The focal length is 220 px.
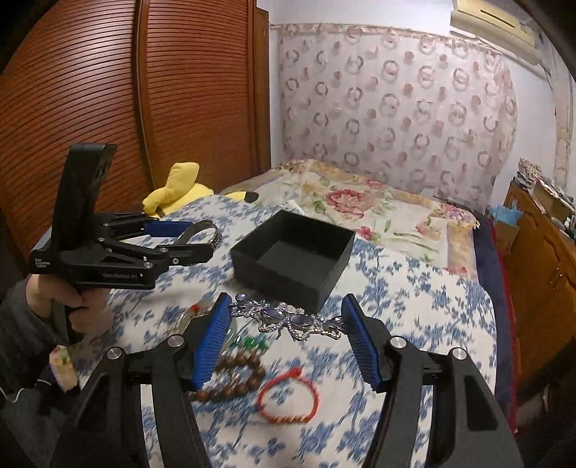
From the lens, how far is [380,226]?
93.5cm

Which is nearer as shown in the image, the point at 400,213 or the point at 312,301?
the point at 312,301

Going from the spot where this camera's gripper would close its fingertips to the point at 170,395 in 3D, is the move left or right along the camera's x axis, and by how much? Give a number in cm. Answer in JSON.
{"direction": "left", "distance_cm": 3.7}

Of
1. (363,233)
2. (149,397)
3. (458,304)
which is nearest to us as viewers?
(149,397)

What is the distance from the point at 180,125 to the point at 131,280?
0.97 metres

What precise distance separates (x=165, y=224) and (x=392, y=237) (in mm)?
874

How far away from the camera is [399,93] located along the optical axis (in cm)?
139.2

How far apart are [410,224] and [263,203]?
0.71 metres

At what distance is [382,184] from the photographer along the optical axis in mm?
1286

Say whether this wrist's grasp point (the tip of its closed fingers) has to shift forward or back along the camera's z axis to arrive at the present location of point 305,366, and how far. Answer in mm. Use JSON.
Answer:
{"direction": "forward", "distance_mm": 81}

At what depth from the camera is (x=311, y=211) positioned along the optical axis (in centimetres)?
101.6

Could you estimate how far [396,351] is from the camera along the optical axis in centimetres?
6.8

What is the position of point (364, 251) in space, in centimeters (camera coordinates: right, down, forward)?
(13.2, 1.5, 36.3)

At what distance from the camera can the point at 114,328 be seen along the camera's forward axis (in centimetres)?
22.6

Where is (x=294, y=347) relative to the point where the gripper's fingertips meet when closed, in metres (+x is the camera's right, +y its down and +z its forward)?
(0.008, 0.080, 0.101)

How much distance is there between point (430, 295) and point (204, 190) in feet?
2.47

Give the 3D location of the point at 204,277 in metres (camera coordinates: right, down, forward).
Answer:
(-0.125, 0.052, 0.317)

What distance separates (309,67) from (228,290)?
2215 mm

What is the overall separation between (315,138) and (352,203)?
126.7 centimetres

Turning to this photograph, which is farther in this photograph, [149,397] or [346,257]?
[346,257]

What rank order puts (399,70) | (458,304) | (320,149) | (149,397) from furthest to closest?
(320,149)
(399,70)
(458,304)
(149,397)

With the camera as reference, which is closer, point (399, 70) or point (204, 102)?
point (204, 102)

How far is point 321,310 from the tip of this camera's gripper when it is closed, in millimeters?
157

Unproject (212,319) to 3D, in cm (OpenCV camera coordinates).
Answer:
(-3.3, 3.4, 9.1)

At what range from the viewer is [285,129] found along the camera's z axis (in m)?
2.15

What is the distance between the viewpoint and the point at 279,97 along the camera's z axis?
6.404 ft

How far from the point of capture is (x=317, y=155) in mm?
2140
